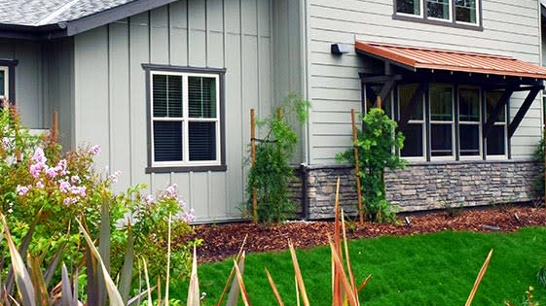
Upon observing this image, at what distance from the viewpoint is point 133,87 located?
43.9ft

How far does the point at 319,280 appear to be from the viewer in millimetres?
11035

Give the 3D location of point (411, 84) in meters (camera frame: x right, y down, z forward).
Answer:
(2.20, -1.10, 16.14)

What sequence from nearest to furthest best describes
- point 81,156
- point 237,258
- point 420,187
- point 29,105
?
point 237,258
point 81,156
point 29,105
point 420,187

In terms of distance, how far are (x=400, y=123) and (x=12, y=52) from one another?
6.17 meters

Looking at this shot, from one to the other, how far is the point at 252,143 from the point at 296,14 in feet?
6.60

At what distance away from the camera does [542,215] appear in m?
16.8

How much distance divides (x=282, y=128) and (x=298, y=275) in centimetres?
1155

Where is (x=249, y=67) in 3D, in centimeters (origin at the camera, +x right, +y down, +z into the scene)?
(-34, -124, 1466)

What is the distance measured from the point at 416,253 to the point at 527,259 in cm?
168

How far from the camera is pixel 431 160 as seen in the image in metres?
16.7

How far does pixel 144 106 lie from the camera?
13504 millimetres

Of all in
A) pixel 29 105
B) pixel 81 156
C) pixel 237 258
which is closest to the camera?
pixel 237 258

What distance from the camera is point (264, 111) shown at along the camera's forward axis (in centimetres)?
1486

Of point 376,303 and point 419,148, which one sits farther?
point 419,148

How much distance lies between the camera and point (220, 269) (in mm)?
10661

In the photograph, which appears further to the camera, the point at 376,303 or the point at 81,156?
the point at 376,303

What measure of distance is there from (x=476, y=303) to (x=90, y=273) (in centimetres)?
762

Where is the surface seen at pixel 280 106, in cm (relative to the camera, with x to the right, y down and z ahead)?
(11, -69, 1491)

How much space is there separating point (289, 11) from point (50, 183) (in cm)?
873

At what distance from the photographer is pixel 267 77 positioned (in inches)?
587

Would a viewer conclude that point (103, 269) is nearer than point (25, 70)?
Yes

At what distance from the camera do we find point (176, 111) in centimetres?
1387
